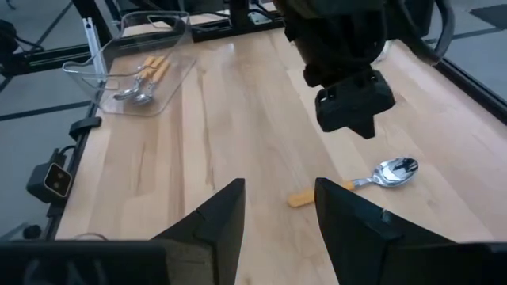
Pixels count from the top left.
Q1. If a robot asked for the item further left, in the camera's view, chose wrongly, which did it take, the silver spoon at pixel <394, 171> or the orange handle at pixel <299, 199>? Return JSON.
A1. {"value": "the silver spoon"}

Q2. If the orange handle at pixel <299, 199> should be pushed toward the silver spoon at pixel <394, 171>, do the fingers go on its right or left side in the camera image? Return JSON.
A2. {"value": "left"}

